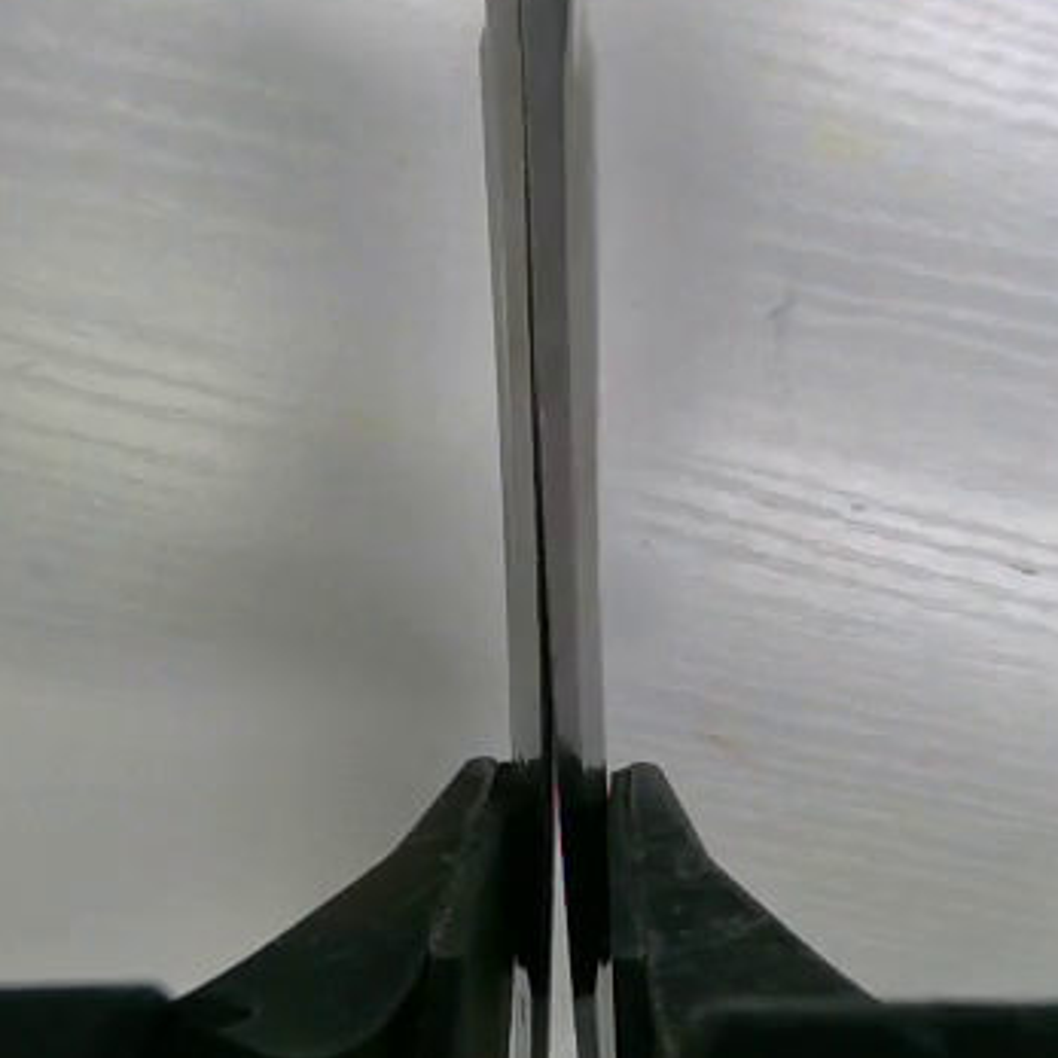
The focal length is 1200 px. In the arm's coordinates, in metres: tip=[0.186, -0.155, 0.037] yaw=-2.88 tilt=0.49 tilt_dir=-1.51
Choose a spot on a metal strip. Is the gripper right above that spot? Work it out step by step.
Metal strip: at (541, 364)
Going straight down, the gripper lands at: (554, 681)
Error right in the picture ≈ -0.001 m
Error up in the picture ≈ 0.047 m
Picture right, in the arm's axes = (cos(yaw), sin(yaw)) = (cos(-2.88), sin(-2.88)) = (-0.966, -0.259)
Picture up, in the arm's axes = (-sin(yaw), cos(yaw)) = (0.259, -0.966)
Move = error right * picture right + error up * picture up = -0.001 * (-0.966, -0.259) + 0.047 * (0.259, -0.966) = (0.013, -0.045) m
Goal = tip + move = (0.186, -0.155) + (0.013, -0.045) = (0.199, -0.200) m
Distance to move = sqrt(0.013^2 + (-0.045)^2) = 0.047 m
Lined up (within 0.02 m)? 0.047 >= 0.02, so no
